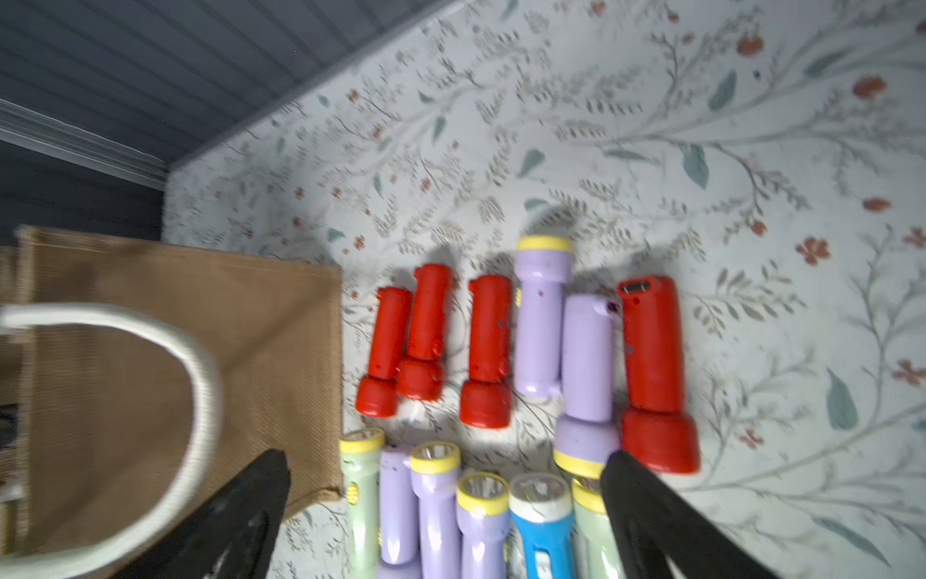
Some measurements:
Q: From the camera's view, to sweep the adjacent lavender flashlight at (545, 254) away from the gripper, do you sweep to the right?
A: yes
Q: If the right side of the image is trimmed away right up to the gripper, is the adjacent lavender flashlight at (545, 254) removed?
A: yes
